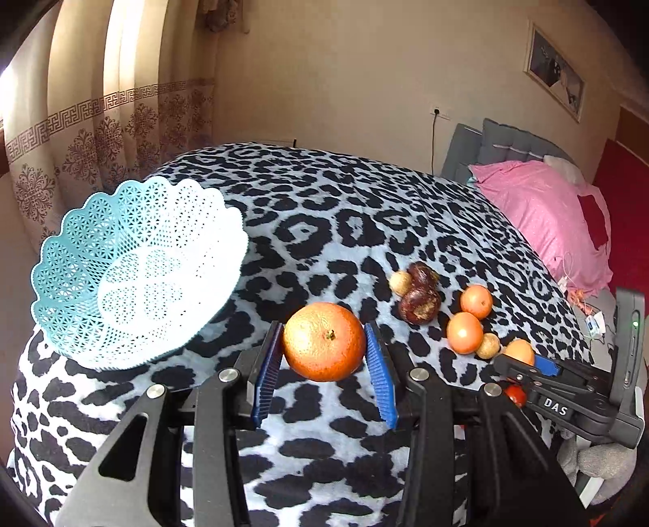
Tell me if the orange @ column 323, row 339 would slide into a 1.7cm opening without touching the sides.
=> no
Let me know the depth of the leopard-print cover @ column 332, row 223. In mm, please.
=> Somewhere near 312mm.
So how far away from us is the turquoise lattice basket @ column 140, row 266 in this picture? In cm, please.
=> It's about 20.4cm away.
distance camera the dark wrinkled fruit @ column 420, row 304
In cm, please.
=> Around 21.4cm.
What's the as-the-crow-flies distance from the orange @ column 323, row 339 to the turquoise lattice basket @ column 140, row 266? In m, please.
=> Looks like 0.212m.
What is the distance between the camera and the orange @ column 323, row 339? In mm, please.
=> It's 101mm away.
